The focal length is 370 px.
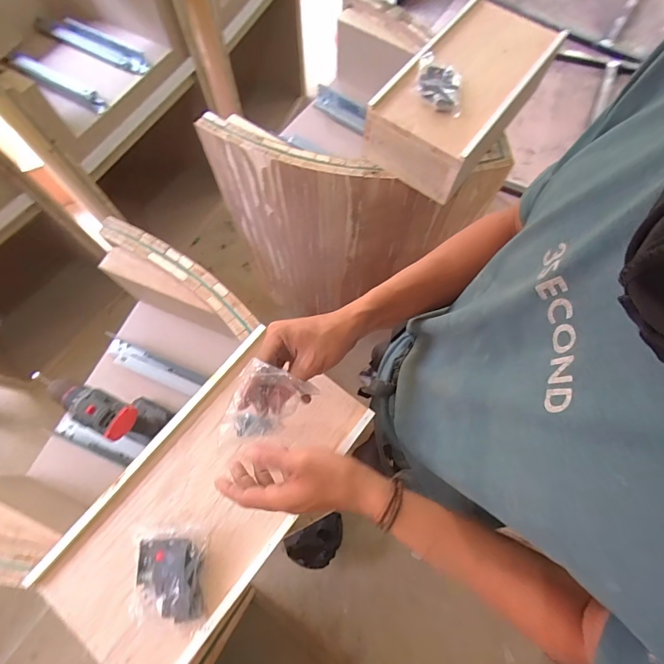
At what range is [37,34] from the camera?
1.21 m

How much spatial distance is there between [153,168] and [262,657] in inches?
74.33

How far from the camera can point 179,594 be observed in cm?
39.9

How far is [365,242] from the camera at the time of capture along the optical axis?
39.26 inches

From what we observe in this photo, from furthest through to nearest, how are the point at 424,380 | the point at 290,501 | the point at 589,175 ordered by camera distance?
the point at 424,380, the point at 290,501, the point at 589,175

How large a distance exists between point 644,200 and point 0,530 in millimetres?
866

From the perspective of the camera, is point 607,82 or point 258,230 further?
point 607,82

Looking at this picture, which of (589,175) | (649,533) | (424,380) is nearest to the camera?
(649,533)

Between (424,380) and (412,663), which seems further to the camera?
(412,663)

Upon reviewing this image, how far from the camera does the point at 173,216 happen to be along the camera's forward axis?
1.77 meters

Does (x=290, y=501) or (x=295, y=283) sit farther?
(x=295, y=283)

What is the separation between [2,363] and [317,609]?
148.4 cm

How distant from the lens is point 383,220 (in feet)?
3.01

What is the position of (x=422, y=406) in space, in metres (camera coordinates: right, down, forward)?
(0.100, 0.082, 0.412)

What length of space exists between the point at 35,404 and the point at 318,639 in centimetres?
149.9

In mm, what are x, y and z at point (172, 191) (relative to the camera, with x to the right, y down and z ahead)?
(-734, -645, 1726)

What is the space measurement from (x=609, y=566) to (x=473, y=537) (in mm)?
192

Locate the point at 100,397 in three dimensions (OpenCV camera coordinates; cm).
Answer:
(-36.5, 10.3, 59.2)

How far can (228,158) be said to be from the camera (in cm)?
88.0

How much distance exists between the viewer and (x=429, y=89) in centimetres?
65.4

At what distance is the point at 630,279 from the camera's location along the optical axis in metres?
0.13

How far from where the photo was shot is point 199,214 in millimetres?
1851

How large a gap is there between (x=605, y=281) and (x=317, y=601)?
153.7 cm
